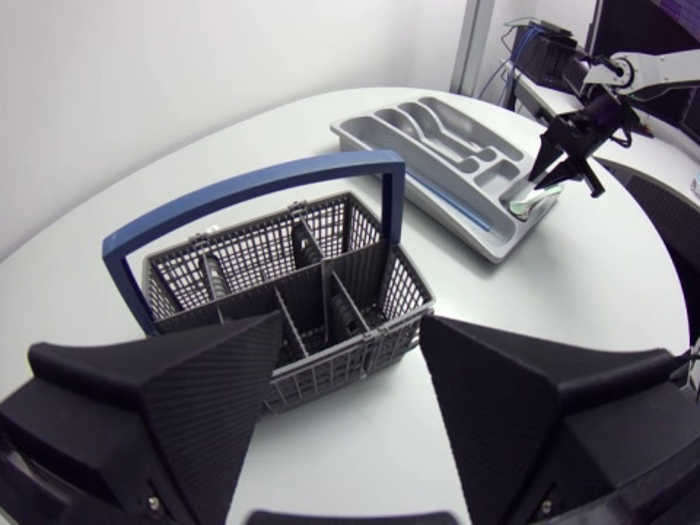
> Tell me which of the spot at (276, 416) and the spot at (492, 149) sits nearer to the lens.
spot at (276, 416)
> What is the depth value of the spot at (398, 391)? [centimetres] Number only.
32.3
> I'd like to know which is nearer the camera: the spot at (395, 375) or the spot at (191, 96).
spot at (395, 375)
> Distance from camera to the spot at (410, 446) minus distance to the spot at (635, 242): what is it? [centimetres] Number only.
-19.3
